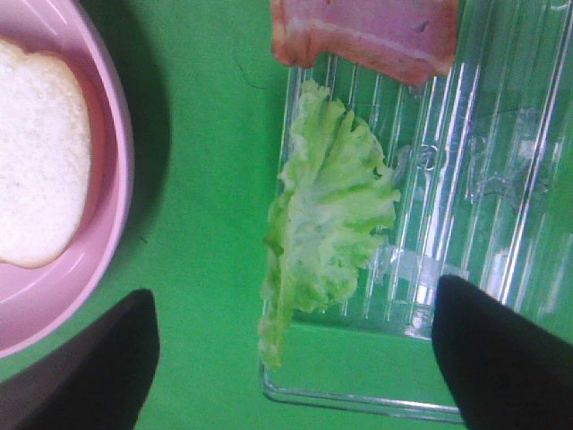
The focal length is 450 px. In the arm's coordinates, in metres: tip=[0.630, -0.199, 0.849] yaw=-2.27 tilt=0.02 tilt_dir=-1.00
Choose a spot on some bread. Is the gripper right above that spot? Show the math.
Bread: pixel (47, 124)
Going straight down, the gripper lands at: (285, 273)
Gap right in the image ≈ -0.096 m
Gap up in the image ≈ 0.035 m
Image right, in the arm's axes = (cos(yaw), sin(yaw)) = (cos(-2.27), sin(-2.27)) = (-0.644, -0.765)
Image up, in the arm's axes = (-sin(yaw), cos(yaw)) = (0.765, -0.644)
Move = gap right × image right + gap up × image up = -0.096 × (-0.644, -0.765) + 0.035 × (0.765, -0.644) = (0.089, 0.051) m
New position = tip + move = (0.630, -0.199) + (0.089, 0.051) = (0.719, -0.148) m
Length of the move = √(0.089² + 0.051²) = 0.103 m
Lined up (within 0.02 m)? 0.103 ≥ 0.02, so no
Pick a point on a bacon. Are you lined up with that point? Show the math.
Bacon: pixel (403, 39)
Going straight down, the gripper lands at: (285, 273)
Gap right in the image ≈ 0.051 m
Gap up in the image ≈ 0.070 m
Image right, in the arm's axes = (cos(yaw), sin(yaw)) = (cos(-2.27), sin(-2.27)) = (-0.644, -0.765)
Image up, in the arm's axes = (-sin(yaw), cos(yaw)) = (0.765, -0.644)
Move = gap right × image right + gap up × image up = 0.051 × (-0.644, -0.765) + 0.070 × (0.765, -0.644) = (0.021, -0.084) m
New position = tip + move = (0.630, -0.199) + (0.021, -0.084) = (0.651, -0.283) m
Length of the move = √(0.021² + (-0.084)²) = 0.087 m
Lined up (within 0.02 m)? 0.087 ≥ 0.02, so no
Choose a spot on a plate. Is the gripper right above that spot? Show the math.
Plate: pixel (40, 297)
Going straight down, the gripper lands at: (285, 273)
Gap right in the image ≈ -0.115 m
Gap up in the image ≈ -0.051 m
Image right, in the arm's axes = (cos(yaw), sin(yaw)) = (cos(-2.27), sin(-2.27)) = (-0.644, -0.765)
Image up, in the arm's axes = (-sin(yaw), cos(yaw)) = (0.765, -0.644)
Move = gap right × image right + gap up × image up = -0.115 × (-0.644, -0.765) + (-0.051) × (0.765, -0.644) = (0.035, 0.121) m
New position = tip + move = (0.630, -0.199) + (0.035, 0.121) = (0.665, -0.078) m
Length of the move = √(0.035² + 0.121²) = 0.126 m
Lined up (within 0.02 m)? 0.126 ≥ 0.02, so no
